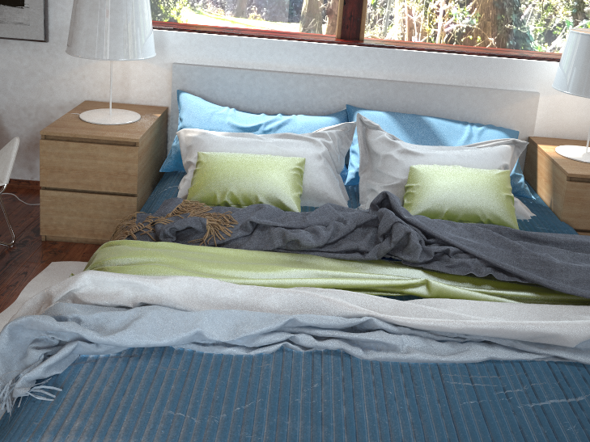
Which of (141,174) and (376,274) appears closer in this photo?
(376,274)

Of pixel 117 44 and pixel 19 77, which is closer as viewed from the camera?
pixel 117 44

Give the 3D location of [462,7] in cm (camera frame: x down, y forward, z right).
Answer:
(-110, 352, 87)

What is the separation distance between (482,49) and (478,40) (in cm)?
5

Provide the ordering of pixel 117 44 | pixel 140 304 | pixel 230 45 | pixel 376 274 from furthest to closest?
1. pixel 230 45
2. pixel 117 44
3. pixel 376 274
4. pixel 140 304

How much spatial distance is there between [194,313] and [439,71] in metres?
2.07

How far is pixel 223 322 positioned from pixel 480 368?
2.35 ft

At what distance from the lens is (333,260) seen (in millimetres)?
2411

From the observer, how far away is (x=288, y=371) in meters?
1.94

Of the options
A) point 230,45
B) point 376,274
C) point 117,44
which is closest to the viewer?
point 376,274

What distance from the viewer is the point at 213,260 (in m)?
2.34

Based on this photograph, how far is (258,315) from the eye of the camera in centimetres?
208

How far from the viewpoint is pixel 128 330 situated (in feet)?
6.28

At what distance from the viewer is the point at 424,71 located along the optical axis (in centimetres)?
351

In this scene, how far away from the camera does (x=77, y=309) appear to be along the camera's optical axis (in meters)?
1.98

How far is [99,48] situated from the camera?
119 inches

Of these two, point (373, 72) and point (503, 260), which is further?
point (373, 72)

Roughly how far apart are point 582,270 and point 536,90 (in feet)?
4.97

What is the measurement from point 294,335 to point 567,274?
925 millimetres

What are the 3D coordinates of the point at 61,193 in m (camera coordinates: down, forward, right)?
(-0.12, 3.15, -1.02)

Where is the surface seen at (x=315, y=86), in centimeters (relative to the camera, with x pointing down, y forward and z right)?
(-68, 353, 10)

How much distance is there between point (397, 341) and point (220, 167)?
120 cm

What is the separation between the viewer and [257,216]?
2.54 metres
